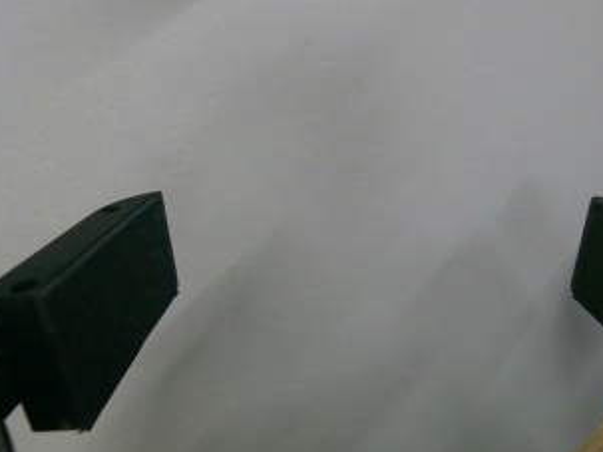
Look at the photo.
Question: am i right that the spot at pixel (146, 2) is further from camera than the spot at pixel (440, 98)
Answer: Yes.

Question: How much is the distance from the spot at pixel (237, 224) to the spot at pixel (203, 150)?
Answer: 2.7 cm.

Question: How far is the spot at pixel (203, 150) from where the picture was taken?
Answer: 13.5 cm.

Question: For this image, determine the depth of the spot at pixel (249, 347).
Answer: 11.5 cm.

